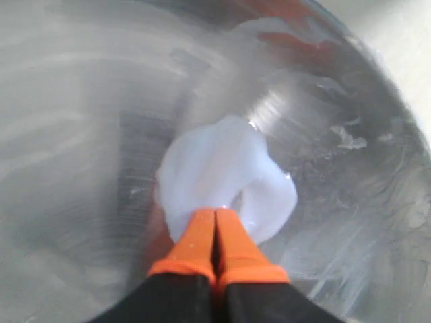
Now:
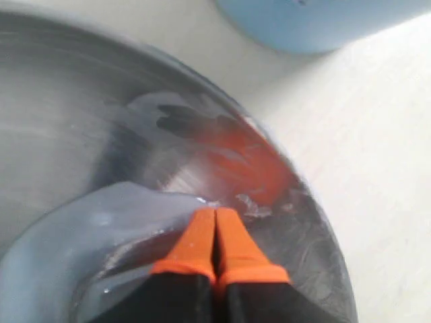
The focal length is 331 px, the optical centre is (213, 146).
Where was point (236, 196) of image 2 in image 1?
[330, 128]
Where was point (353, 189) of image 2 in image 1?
out of view
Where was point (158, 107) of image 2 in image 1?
[258, 34]
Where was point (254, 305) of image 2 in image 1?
on the gripper
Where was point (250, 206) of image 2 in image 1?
[344, 138]
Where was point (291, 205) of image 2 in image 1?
[390, 135]
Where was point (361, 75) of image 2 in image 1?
out of view
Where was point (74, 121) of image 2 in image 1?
[178, 51]
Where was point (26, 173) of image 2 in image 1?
[137, 103]
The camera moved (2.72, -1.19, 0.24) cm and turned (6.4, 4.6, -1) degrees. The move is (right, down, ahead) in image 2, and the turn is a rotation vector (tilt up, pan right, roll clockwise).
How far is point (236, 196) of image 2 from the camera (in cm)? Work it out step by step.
Same point in image 1: (330, 128)
Lens distortion: small
With the camera's turn undone = (330, 128) rotated by (-6.4, -4.6, 1) degrees = (301, 167)
Parallax in x = 301 - 236 = 65 px
Pixels from centre = 301 - 213 = 88 px
Depth = (focal length * move right - pixels from centre * move ahead) / parallax = (331 * 2.72 - 88 * 0.24) / 65 = (900.32 - 21.12) / 65 = 879.2 / 65 = 13.5 cm
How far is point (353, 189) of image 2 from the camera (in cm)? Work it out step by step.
Same point in image 1: out of view, so can't triangulate
Estimated depth ≈ 14.9 cm
